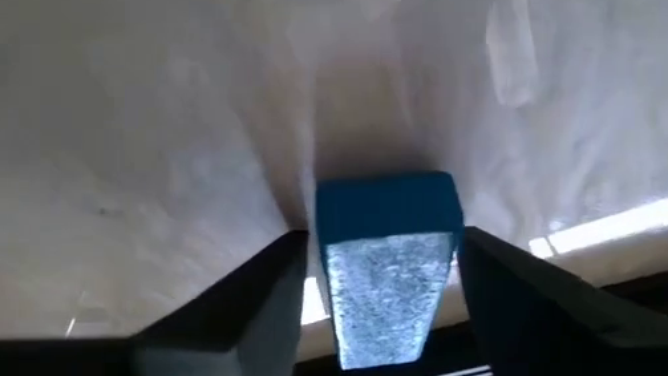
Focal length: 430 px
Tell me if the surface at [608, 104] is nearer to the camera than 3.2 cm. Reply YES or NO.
NO.

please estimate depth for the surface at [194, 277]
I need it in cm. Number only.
11.2

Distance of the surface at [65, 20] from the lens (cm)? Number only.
5.4

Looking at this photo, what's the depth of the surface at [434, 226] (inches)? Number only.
3.2

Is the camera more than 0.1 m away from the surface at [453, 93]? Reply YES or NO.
NO.

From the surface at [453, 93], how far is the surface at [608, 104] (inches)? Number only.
1.2

